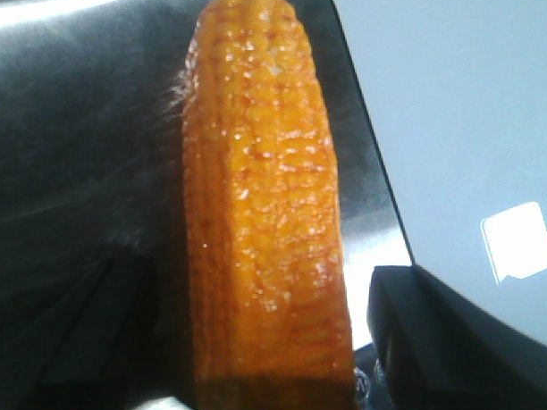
The z-distance from the camera to pixel (101,150) is 12.7 cm.
Pixel (339,116) appears at a camera distance of 15.6 cm.
The camera depth at pixel (248,380) is 10.1 cm.
Looking at pixel (524,166) and pixel (98,130), what sits nearer the lens is pixel (98,130).
Pixel (28,43) lies at roughly 12.2 cm from the camera.
In camera coordinates, pixel (493,124) has a depth of 23.1 cm.
